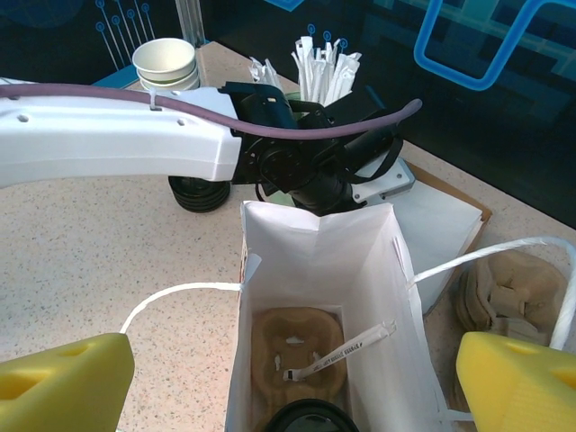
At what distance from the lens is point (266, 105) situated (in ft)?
0.95

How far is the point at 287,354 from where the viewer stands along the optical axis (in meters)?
0.44

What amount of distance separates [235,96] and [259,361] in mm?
289

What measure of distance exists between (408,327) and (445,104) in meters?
0.48

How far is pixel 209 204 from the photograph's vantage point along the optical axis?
0.54 metres

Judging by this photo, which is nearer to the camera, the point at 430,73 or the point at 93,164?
the point at 93,164

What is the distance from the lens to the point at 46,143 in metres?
0.21

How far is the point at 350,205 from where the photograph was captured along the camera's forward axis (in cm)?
41.1

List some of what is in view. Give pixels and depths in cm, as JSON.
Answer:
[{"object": "white wrapped stick", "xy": [355, 344], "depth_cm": 30.0}, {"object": "brown pulp cup carrier", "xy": [270, 333], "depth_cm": 43.2}]

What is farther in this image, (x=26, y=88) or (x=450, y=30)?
(x=450, y=30)

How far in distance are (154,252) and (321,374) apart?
0.29m

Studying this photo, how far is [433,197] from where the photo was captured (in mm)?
549

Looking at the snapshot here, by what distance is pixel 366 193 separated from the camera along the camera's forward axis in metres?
0.41

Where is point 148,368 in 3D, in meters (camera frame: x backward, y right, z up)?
(-0.428, -0.173, -0.182)

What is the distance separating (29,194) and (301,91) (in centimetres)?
47.2

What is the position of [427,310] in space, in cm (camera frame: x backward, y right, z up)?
(-44.6, 17.6, -11.5)

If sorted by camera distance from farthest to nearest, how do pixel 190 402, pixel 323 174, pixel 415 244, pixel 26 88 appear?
pixel 415 244, pixel 190 402, pixel 323 174, pixel 26 88

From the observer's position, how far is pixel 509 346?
0.260 ft
